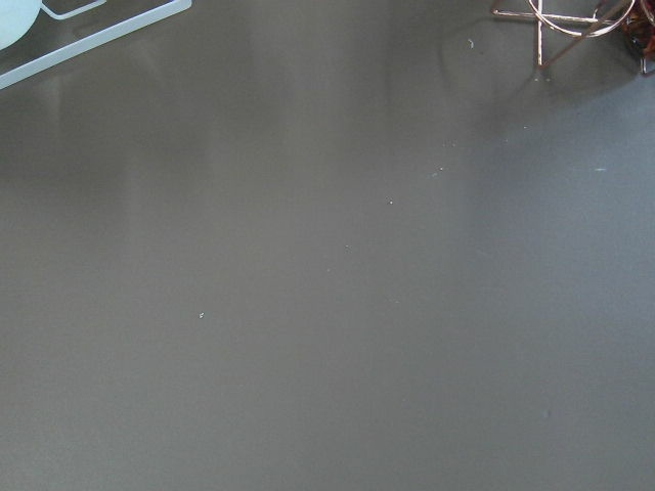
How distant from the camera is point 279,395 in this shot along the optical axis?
36.5cm

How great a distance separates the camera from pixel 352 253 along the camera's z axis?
37.4 cm

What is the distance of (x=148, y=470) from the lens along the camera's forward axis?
1.174ft

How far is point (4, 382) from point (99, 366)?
7.1 centimetres

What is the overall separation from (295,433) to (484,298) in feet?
0.594

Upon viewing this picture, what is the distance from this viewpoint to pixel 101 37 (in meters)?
0.367

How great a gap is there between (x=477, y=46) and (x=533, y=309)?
0.714 feet

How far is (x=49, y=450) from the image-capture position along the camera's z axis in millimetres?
354

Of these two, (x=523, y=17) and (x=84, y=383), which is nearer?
(x=84, y=383)

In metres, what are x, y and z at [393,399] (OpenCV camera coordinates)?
(0.051, 0.117, 0.369)

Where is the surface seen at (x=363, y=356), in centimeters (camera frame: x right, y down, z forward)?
(2.8, 8.4, 36.9)

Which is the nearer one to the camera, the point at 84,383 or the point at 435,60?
the point at 84,383

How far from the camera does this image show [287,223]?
0.372 m

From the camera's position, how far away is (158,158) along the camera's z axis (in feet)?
1.209

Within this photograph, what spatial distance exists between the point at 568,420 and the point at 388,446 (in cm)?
14.5

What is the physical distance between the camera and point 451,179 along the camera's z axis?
38.1 cm

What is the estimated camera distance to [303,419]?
0.365 meters

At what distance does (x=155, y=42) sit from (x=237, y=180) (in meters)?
0.127

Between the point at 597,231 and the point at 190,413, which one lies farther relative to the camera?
the point at 597,231

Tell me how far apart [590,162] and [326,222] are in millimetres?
221

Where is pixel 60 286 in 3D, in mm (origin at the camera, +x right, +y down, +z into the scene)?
(-202, 29, 360)
